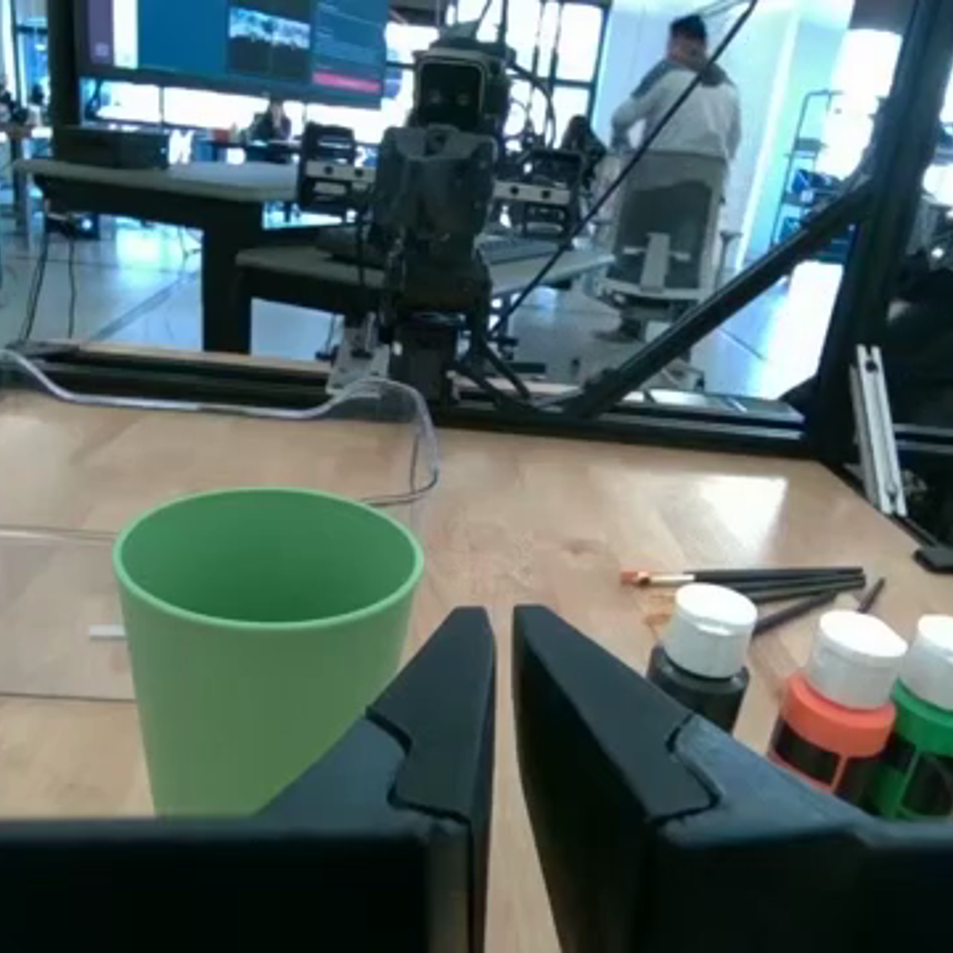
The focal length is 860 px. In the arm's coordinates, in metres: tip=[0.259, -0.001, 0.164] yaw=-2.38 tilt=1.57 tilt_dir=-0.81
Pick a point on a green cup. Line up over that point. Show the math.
Green cup: at (268, 573)
Going straight down, the gripper lands: below the image
Offset right in the image ≈ -0.052 m
Offset up in the image ≈ 0.153 m
Image right, in the arm's axes = (cos(yaw), sin(yaw)) = (cos(-2.38), sin(-2.38)) = (-0.724, -0.690)
Image up, in the arm's axes = (-sin(yaw), cos(yaw)) = (0.690, -0.724)
Move = offset right × image right + offset up × image up = -0.052 × (-0.724, -0.690) + 0.153 × (0.690, -0.724) = (0.143, -0.075) m
Goal = tip + move = (0.259, -0.001) + (0.143, -0.075) = (0.402, -0.076) m
Distance to move = √(0.143² + (-0.075)²) = 0.161 m
Lined up to begin with (within 0.02 m)? 0.161 ≥ 0.02, so no
